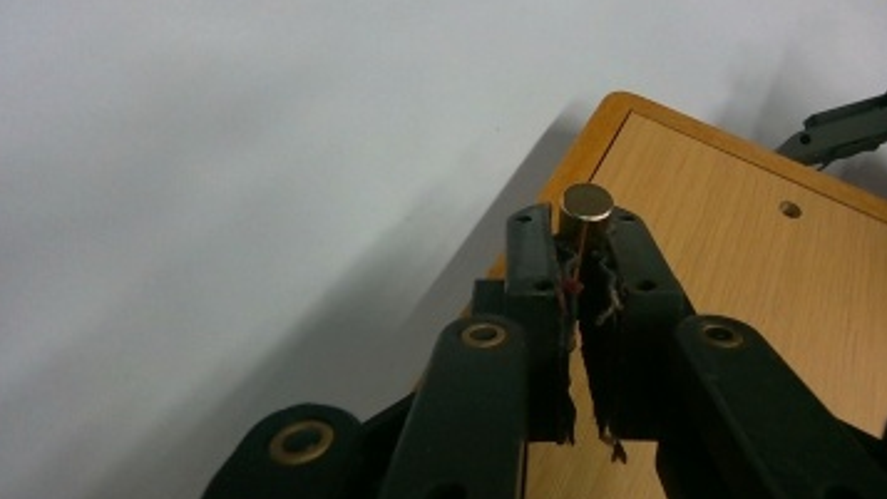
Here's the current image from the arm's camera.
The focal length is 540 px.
**Question:** What's the span of the small metal cylinder at x=587, y=199 along its longest direction?
**Answer:** 1.1 centimetres

**Question:** Roughly how far is the board at x=798, y=309 from the small metal cylinder at x=587, y=199 in the actual scene?
**Answer:** 6.1 centimetres

**Question:** Identify whichever of the small metal cylinder at x=587, y=199 and the board at x=798, y=309 lies farther from the camera.
**Answer:** the board

